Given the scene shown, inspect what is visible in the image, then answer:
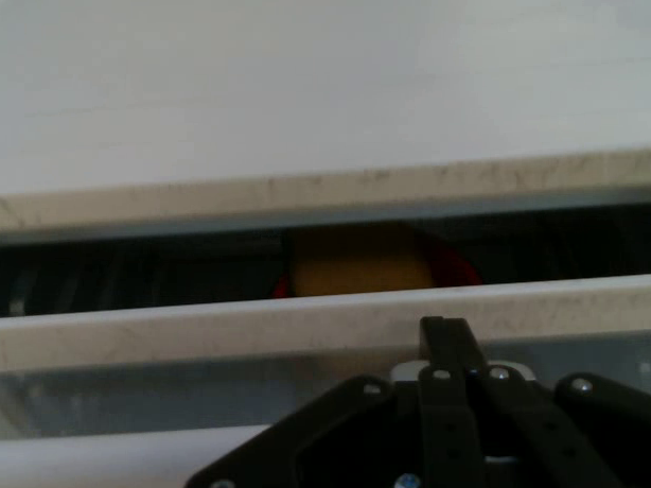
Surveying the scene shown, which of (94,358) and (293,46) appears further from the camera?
(293,46)

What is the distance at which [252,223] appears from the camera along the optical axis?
0.813 ft

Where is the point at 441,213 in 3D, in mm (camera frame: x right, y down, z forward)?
(44, -11, 243)

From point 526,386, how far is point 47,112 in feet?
0.750

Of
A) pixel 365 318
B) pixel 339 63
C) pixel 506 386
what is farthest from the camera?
pixel 339 63

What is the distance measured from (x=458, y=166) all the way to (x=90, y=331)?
142mm

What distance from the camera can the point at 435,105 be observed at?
0.832 feet

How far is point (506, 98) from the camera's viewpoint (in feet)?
0.828

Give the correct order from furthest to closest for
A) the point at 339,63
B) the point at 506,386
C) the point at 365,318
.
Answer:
1. the point at 339,63
2. the point at 365,318
3. the point at 506,386

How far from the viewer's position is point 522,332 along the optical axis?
0.226 m

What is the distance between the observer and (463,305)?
0.219m

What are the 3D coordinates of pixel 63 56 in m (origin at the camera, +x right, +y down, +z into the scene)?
(-0.124, -0.089, 0.308)

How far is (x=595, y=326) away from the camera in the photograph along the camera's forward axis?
22.6 cm

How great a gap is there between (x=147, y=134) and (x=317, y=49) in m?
0.089

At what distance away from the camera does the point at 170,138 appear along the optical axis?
0.833ft

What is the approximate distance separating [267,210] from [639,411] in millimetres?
150

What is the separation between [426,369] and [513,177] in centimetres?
11.3

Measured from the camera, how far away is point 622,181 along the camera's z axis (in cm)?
23.3

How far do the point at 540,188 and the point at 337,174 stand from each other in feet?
0.243

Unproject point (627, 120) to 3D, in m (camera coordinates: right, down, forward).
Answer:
(0.110, -0.045, 0.236)

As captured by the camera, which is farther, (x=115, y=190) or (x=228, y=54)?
(x=228, y=54)

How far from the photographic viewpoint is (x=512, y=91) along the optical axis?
0.837 ft

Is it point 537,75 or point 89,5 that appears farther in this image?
point 89,5
